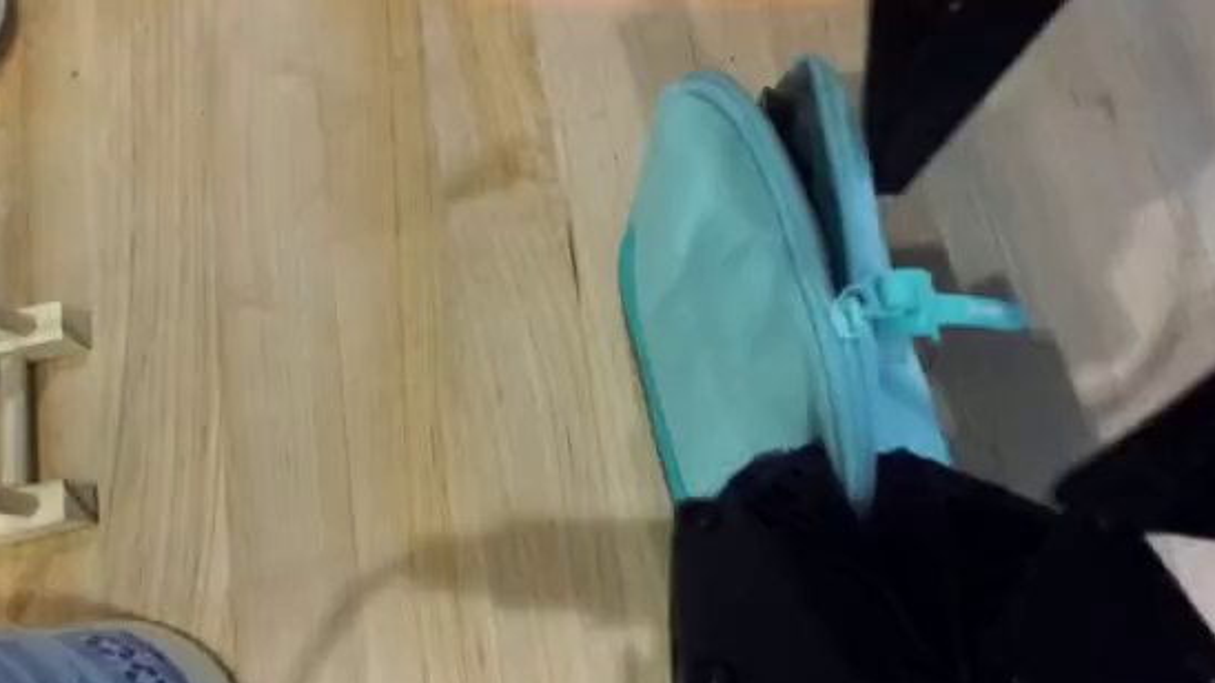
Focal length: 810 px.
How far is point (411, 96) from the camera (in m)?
0.32
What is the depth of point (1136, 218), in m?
0.30
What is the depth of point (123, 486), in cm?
29.4
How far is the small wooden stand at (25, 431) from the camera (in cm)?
29.2
